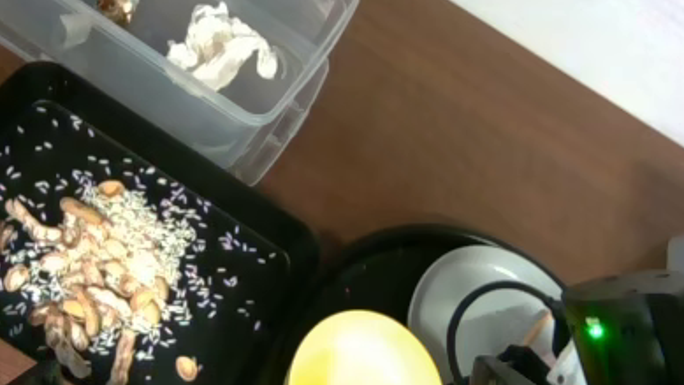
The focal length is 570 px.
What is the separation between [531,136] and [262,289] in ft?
1.232

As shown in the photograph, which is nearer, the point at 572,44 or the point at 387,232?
the point at 387,232

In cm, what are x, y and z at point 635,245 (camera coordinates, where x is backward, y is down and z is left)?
(-65.9, 5.7, -31.5)

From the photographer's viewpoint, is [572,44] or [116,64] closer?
[116,64]

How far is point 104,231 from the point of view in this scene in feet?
1.334

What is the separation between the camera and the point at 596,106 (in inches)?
29.16

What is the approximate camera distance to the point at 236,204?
1.493 feet

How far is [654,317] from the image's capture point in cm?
27.8

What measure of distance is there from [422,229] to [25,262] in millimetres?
326

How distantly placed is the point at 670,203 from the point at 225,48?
21.88 inches

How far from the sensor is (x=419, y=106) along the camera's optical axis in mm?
614

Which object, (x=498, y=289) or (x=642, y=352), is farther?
(x=498, y=289)

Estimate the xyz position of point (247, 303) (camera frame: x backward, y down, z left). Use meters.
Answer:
(-0.438, 0.086, 0.075)

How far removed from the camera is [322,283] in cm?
46.5

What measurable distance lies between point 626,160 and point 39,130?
2.110 feet

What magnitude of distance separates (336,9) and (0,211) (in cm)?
31.9

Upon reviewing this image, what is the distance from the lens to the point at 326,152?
21.13 inches

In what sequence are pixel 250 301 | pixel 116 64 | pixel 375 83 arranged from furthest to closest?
pixel 375 83 → pixel 250 301 → pixel 116 64

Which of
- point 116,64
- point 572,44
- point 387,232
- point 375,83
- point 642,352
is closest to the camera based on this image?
point 642,352

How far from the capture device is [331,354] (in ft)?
1.378

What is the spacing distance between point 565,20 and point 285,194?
414 millimetres

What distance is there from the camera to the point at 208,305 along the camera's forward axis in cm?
42.3

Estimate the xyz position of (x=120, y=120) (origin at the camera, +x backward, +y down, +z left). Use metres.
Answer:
(-0.434, -0.057, 0.176)
